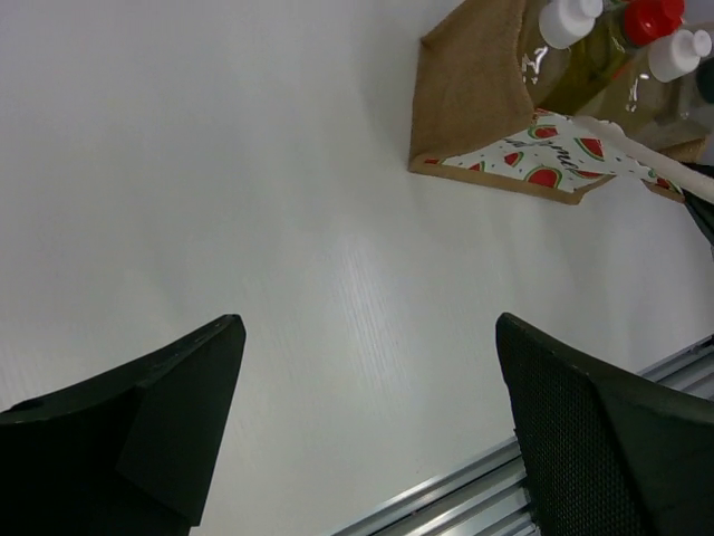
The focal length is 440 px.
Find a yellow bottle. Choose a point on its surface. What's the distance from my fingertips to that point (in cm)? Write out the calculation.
Where the fingertips would meet: pixel (365, 324), depth ≈ 14.9 cm
Yellow bottle: pixel (553, 25), depth ≈ 28.2 cm
Ahead = object depth − fingertip depth = 28.2 − 14.9 = 13.3 cm
Right of the fingertips ≈ 12.4 cm
Down from the fingertips ≈ -17.8 cm
Total distance = √(ahead² + right² + down²) = √(13.3² + 12.4² + (-17.8)²) = 25.4 cm
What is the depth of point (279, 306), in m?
0.39
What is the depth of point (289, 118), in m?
0.39
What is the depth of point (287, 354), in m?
0.40
